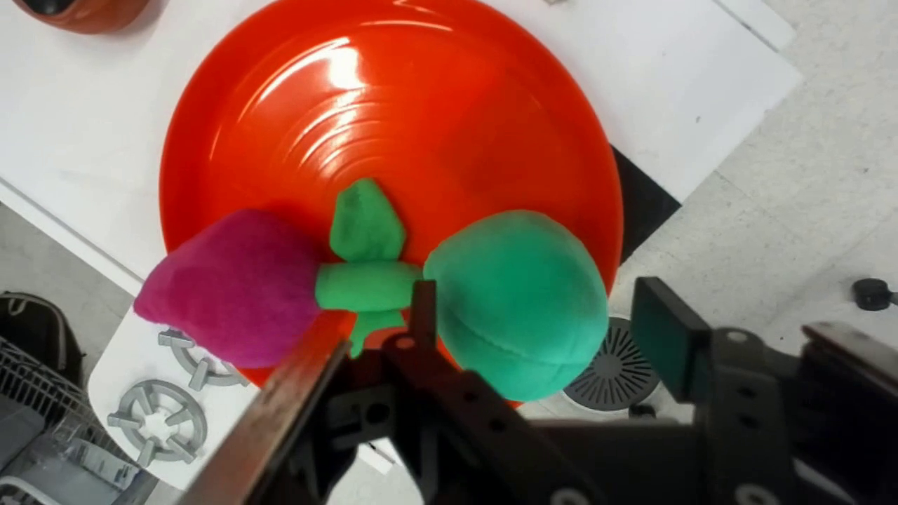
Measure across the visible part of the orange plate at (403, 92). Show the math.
Physical size ≈ 16.4 cm
Edge pixels: (175, 112), (610, 149)
Size in the image = sqrt((610 - 175)^2 + (149 - 112)^2) = 437 px
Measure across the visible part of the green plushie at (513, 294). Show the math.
Physical size ≈ 6.2 cm
Edge pixels: (472, 224), (567, 384)
Size in the image = sqrt((567 - 472)^2 + (384 - 224)^2) = 186 px
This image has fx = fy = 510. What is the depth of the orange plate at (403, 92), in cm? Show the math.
Distance from the camera = focal length * physical size / size in the image = 510 * 16.4 / 437 = 19.1 cm
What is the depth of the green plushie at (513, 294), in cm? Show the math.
Distance from the camera = focal length * physical size / size in the image = 510 * 6.2 / 186 = 17.0 cm
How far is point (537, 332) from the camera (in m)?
0.16
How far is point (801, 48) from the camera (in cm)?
88.6
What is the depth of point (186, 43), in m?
0.21
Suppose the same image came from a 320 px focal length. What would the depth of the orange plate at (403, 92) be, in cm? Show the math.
Distance from the camera = focal length * physical size / size in the image = 320 * 16.4 / 437 = 12.0 cm
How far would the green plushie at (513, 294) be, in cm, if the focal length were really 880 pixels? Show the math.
Distance from the camera = focal length * physical size / size in the image = 880 * 6.2 / 186 = 29.3 cm
